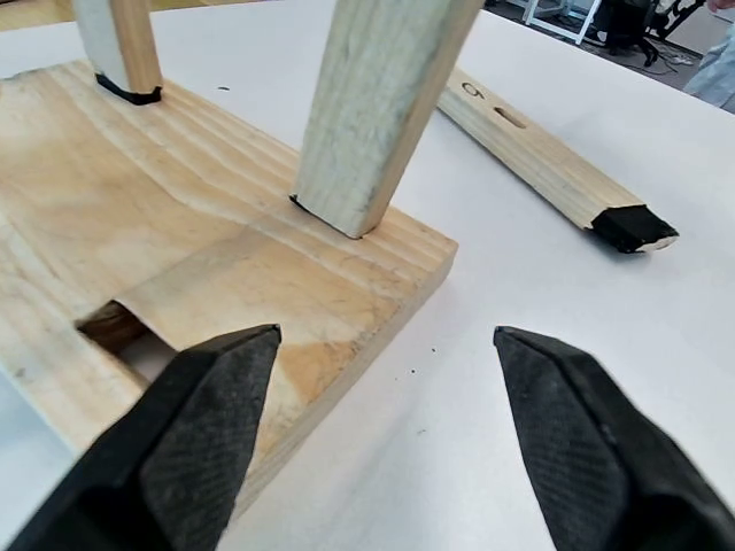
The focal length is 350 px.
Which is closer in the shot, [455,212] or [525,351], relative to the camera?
[525,351]

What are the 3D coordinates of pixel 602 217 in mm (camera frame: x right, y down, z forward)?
(143, -54, 222)

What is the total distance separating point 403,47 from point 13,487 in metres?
0.179

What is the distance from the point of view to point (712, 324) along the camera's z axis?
0.652 feet

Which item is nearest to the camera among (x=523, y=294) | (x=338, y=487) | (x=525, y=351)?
(x=525, y=351)

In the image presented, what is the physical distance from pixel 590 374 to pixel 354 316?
86 mm

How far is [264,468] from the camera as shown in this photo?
0.105m

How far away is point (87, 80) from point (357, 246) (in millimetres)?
207

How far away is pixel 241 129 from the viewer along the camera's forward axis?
0.206 metres

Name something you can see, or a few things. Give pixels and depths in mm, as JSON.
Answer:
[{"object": "seat board", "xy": [172, 230], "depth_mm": 146}]

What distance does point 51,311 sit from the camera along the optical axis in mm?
114

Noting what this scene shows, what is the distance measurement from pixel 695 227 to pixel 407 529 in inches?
11.98

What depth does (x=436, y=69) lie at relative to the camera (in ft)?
0.379

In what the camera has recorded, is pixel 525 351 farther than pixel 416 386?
No

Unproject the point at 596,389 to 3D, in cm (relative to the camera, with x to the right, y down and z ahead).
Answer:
(3.9, 1.6, 6.2)

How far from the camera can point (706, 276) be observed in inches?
8.93

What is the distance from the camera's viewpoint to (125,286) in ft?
0.407

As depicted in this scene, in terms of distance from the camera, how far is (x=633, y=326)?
0.188 m
